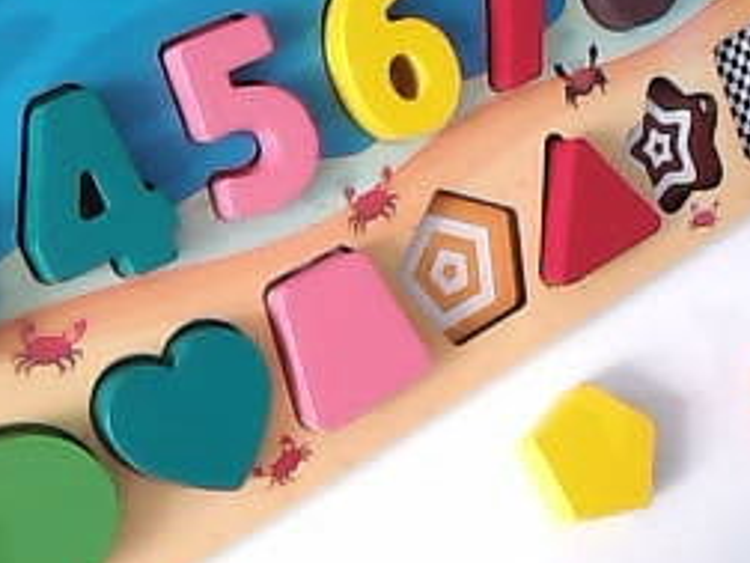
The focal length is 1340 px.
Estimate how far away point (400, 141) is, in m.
0.309
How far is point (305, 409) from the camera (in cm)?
29.6
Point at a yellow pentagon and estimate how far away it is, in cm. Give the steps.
Location: (593, 445)
Endpoints: (587, 385), (587, 516)
Size in the image = 516 - 385 = 131 px
Actual size ≈ 3.3 cm
Distance from the camera = focal length * actual size / size in the image = 1340 * 3.3 / 131 = 33.8 cm
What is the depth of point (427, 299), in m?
0.321
